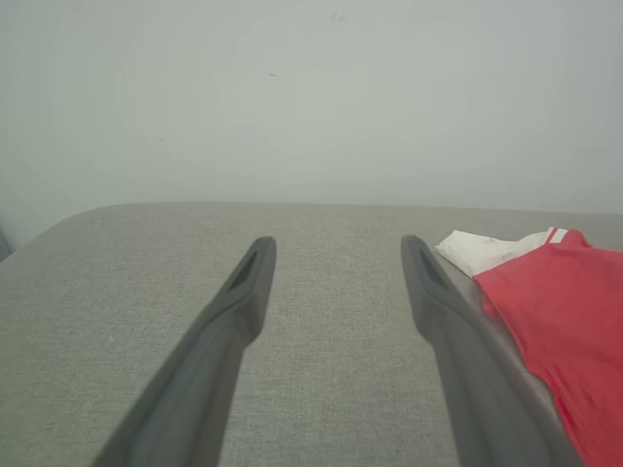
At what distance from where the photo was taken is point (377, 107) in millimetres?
546

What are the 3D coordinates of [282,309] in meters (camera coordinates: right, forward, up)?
(-0.025, 0.281, -0.065)

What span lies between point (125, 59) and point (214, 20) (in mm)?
164

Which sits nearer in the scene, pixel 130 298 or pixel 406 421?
pixel 406 421

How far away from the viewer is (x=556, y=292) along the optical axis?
23.2cm

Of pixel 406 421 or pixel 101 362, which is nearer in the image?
pixel 406 421

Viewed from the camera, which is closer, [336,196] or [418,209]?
[418,209]

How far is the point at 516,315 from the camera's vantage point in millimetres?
231

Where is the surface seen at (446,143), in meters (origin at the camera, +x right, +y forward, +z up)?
(0.253, 0.570, 0.172)

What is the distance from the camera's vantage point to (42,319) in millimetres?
284

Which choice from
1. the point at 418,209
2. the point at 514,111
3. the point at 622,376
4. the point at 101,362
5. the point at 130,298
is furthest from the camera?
the point at 514,111

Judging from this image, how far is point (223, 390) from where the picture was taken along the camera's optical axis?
0.069 m

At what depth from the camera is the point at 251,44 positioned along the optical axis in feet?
1.673

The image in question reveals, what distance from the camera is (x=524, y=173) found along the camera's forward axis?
591mm

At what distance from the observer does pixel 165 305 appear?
0.957 feet

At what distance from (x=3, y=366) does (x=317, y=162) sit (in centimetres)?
48.8

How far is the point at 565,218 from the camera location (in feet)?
1.397

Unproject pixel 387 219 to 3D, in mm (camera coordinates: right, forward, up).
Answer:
(101, 419, 19)

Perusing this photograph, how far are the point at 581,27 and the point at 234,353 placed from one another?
71.0cm

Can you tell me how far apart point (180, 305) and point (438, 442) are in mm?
225

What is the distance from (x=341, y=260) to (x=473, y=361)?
0.277m

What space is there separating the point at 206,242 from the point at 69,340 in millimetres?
151

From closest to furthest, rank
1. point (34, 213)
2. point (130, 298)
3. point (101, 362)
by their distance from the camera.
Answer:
point (101, 362), point (130, 298), point (34, 213)
